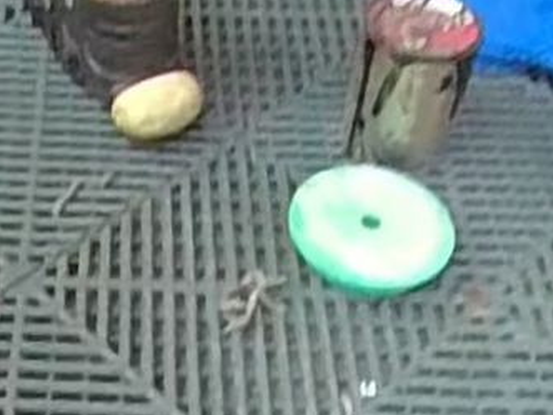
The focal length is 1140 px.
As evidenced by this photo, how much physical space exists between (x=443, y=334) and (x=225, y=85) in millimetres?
261

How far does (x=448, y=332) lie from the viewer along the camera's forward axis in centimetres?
70.1

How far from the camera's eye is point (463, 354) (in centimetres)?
69.2

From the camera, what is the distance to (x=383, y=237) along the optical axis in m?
0.70

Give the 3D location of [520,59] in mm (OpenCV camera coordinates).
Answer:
(176, -109, 861)

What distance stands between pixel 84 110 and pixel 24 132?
44mm

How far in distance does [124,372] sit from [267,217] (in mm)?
164

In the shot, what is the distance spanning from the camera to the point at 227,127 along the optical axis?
31.49 inches

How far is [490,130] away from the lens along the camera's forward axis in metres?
0.84

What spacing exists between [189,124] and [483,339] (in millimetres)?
230

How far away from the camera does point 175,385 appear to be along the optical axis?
64.2 cm

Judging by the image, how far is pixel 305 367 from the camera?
2.214 feet

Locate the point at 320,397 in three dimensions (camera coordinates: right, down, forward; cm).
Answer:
(2.4, 10.7, 65.8)

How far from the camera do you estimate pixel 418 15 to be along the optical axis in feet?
2.48

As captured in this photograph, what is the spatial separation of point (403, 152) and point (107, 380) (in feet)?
0.86

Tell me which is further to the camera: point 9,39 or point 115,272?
point 9,39

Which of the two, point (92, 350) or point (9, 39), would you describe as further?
point (9, 39)

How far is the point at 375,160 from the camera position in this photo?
782 mm

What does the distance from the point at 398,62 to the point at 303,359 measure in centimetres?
19.3

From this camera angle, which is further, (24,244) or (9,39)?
(9,39)

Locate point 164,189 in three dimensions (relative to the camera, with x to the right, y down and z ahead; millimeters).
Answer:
(-74, -12, 751)
